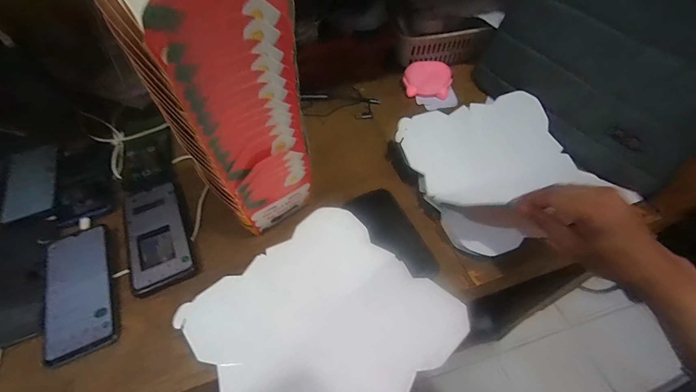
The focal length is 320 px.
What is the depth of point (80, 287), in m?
0.395
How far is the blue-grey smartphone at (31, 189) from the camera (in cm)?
50.9
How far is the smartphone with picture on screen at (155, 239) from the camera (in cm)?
44.6
